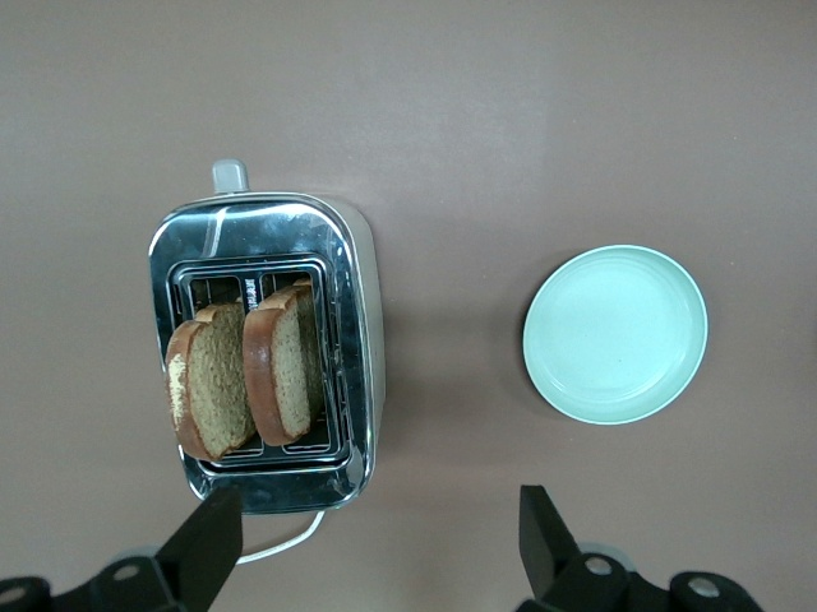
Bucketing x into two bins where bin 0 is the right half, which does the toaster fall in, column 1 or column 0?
Column 1

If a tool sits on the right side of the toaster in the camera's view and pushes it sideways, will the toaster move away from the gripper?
Yes

